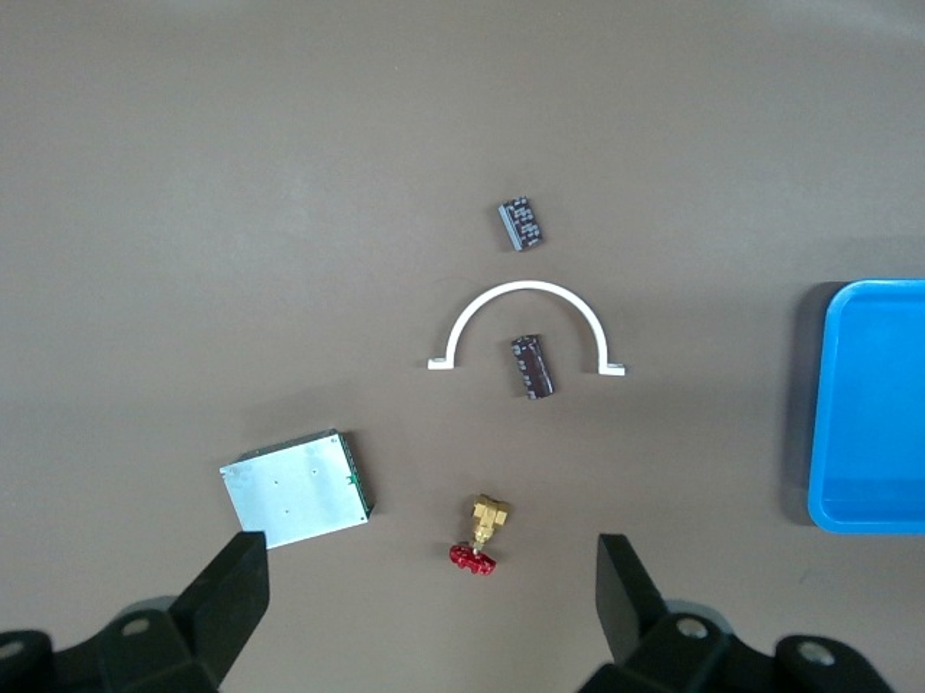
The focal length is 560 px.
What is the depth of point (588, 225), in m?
0.565
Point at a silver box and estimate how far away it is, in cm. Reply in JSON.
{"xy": [297, 490], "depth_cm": 57.3}
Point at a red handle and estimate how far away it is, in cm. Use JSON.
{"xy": [473, 560], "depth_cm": 58.8}
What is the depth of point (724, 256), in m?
0.568
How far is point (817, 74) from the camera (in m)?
0.540
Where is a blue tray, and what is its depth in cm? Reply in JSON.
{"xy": [834, 419], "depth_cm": 59.1}
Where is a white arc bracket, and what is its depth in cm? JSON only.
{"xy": [528, 286], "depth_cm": 55.3}
